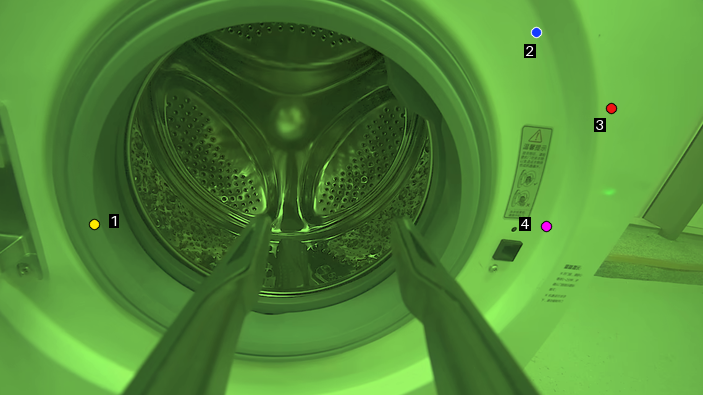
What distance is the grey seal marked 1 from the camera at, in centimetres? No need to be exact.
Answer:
21 centimetres
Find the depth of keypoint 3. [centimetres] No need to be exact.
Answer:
21 centimetres
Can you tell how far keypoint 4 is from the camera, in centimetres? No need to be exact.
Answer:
27 centimetres
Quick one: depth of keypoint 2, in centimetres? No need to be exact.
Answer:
18 centimetres
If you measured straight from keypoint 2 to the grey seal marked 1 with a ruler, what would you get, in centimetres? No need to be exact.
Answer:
32 centimetres
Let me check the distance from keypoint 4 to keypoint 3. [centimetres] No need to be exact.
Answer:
11 centimetres
